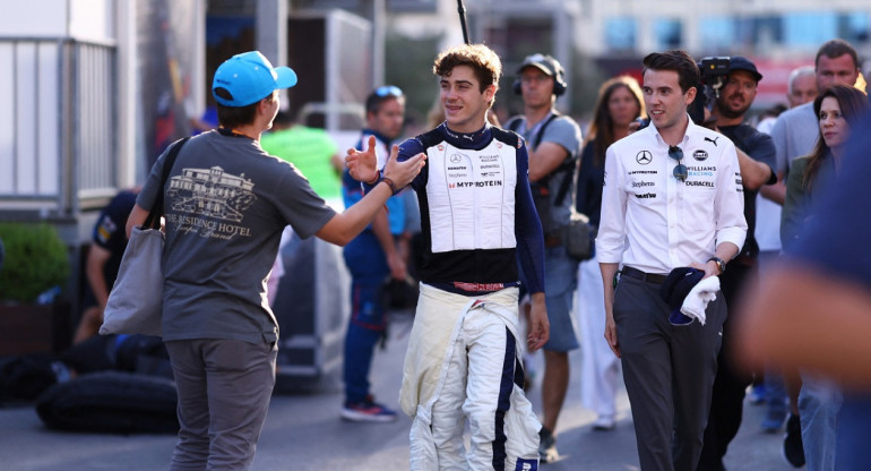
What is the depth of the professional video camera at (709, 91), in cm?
1234.4
